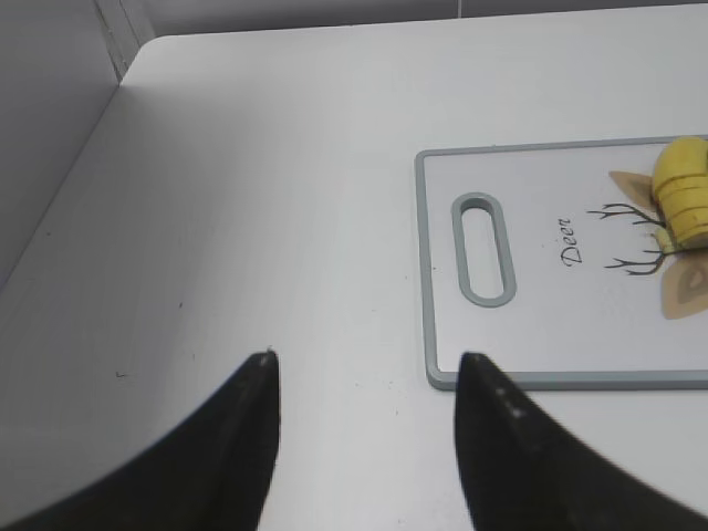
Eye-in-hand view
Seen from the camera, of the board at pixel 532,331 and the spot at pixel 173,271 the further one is the spot at pixel 173,271.
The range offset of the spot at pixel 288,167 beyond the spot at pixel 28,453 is 14.6cm.
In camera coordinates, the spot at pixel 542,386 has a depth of 33.6cm.
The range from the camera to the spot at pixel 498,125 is 50.0cm.
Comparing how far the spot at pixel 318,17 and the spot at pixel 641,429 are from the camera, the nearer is the spot at pixel 641,429.
